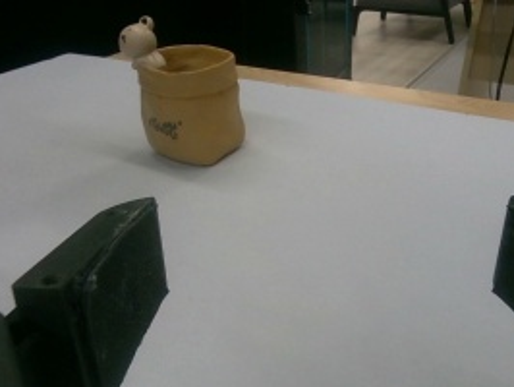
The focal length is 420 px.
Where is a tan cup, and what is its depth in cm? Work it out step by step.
Position in the image: (192, 113)
Endpoints: (141, 112), (238, 98)
Size in pixels = sqrt((238 - 141)**2 + (112 - 98)**2) = 98 px
Physical size ~ 8.0 cm
Distance from the camera = focal length * physical size / size in pixels = 420 * 8.0 / 98 = 34.3 cm
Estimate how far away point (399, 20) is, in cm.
375.8
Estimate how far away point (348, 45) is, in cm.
213.2
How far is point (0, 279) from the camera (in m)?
0.249
